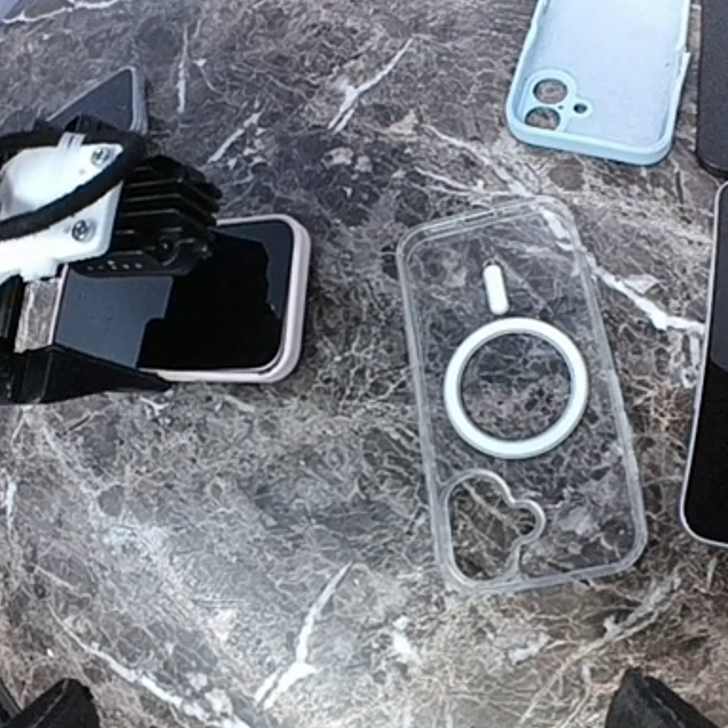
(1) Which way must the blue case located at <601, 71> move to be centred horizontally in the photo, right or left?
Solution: Left.
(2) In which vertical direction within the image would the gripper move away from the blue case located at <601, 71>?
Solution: Down.
